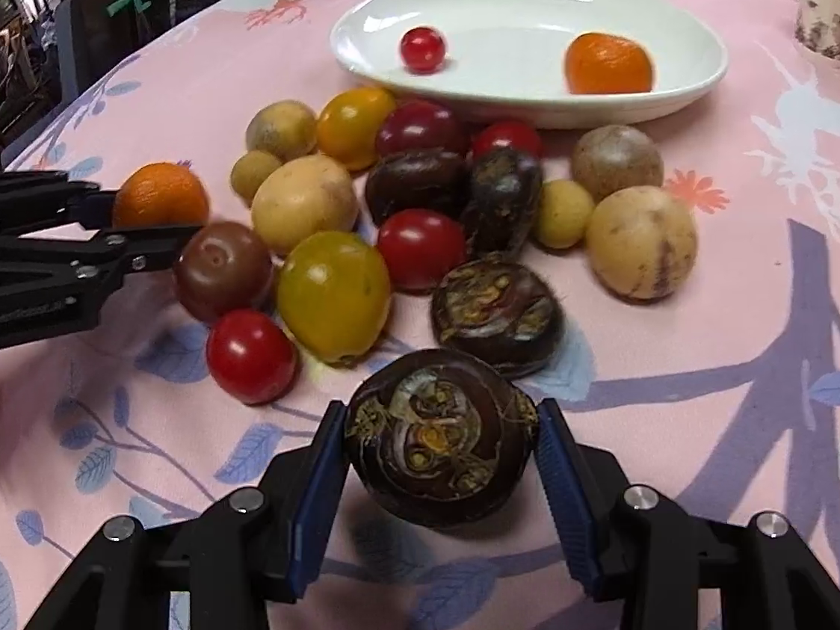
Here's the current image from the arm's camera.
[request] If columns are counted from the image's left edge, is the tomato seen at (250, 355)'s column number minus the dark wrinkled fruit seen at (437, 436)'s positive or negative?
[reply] negative
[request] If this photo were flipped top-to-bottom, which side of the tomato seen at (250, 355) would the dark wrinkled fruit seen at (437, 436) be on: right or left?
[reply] right
